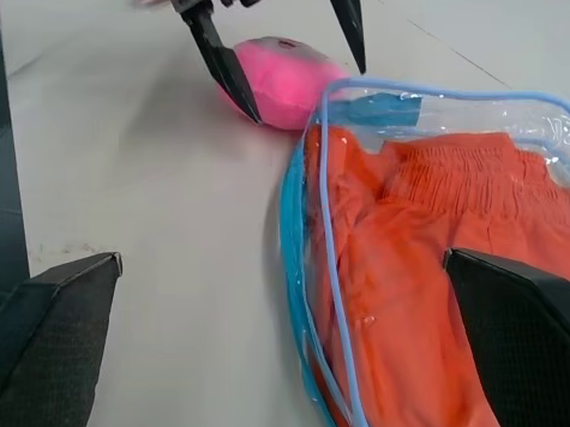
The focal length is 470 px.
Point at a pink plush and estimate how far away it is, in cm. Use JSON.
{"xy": [287, 73], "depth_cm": 29.5}
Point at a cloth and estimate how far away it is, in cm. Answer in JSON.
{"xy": [409, 200], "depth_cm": 25.5}
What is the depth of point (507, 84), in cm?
38.1
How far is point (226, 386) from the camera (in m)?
0.20
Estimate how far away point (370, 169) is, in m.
0.27
